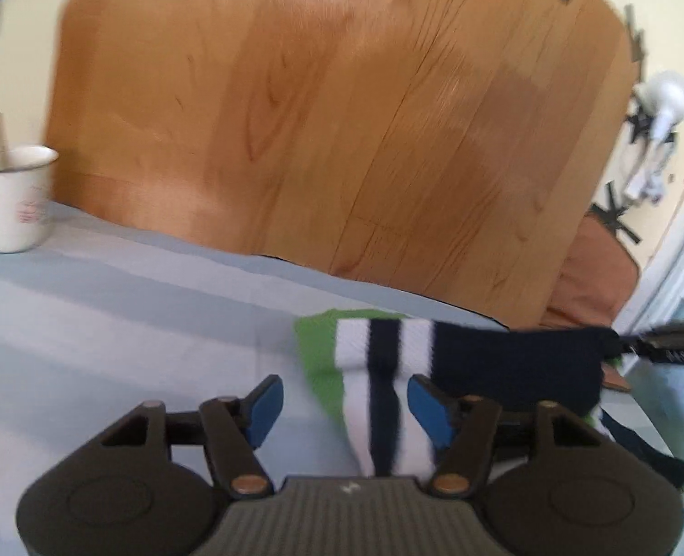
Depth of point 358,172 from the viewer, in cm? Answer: Approximately 35.2 centimetres.
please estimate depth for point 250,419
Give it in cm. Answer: Approximately 9.1 centimetres.
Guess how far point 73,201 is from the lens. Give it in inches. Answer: Approximately 11.0 inches.
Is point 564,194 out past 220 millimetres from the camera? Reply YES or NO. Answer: YES.
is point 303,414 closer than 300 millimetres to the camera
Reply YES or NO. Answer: YES.
